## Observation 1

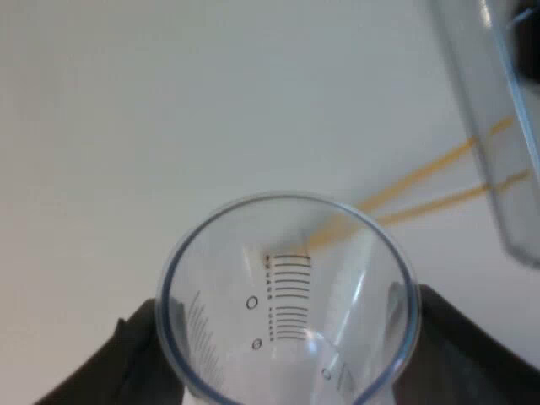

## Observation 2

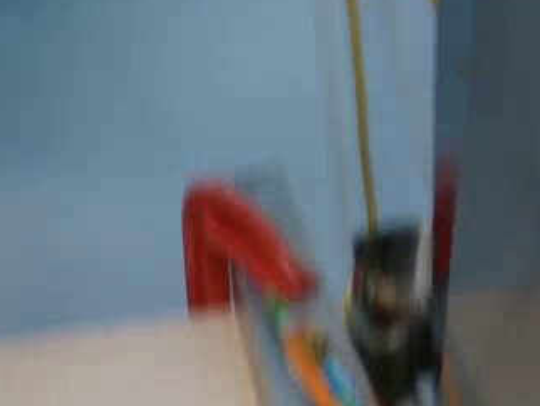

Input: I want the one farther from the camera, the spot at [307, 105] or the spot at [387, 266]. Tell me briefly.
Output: I think the spot at [307, 105].
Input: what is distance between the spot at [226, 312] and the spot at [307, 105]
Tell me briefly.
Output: About 18.8 inches, straight-line.
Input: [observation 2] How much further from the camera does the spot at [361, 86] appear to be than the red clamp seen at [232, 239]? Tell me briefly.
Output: My estimate is 18.3 inches.
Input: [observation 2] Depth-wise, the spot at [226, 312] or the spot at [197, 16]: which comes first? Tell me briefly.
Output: It looks like the spot at [226, 312] is nearer.
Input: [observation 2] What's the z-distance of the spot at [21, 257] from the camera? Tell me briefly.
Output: Around 45.0 inches.
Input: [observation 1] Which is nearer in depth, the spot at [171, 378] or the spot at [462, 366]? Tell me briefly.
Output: The spot at [462, 366], by the look of it.
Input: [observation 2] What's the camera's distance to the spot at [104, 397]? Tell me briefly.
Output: Its depth is about 23.8 inches.
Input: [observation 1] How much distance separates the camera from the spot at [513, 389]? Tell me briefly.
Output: Maybe 2.9 inches.
